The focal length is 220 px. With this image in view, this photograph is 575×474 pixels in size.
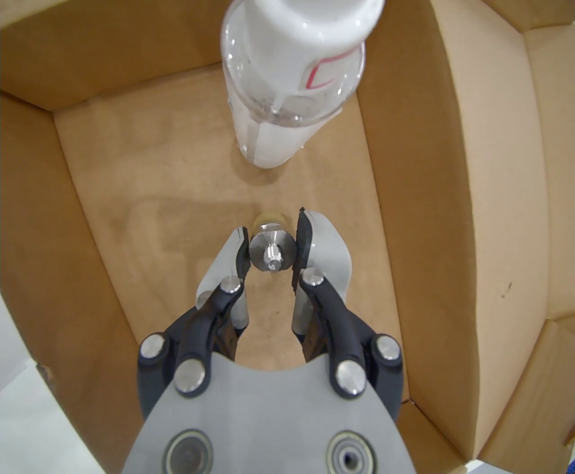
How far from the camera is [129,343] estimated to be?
0.148 meters

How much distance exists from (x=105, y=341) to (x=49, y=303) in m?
0.044

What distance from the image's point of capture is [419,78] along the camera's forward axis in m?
0.103

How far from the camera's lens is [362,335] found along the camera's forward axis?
7.5cm

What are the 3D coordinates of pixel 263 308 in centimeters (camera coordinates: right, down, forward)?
(-1.4, 6.1, 16.4)

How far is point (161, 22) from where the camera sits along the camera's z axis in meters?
0.095

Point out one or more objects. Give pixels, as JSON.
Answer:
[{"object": "metal fitting", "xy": [269, 257]}]

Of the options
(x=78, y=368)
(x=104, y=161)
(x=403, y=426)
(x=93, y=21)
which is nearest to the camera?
(x=93, y=21)

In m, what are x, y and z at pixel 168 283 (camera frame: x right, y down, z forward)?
(-0.081, 0.039, 0.152)

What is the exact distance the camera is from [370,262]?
0.172 metres

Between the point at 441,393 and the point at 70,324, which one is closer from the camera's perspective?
the point at 70,324

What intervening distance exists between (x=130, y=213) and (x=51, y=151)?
5.9cm

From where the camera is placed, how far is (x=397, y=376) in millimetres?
62

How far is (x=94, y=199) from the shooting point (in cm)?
13.9

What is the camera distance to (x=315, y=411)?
5.1 centimetres

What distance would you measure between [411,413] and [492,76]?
0.886ft

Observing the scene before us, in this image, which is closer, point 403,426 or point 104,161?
point 104,161

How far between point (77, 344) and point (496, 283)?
9.62 inches
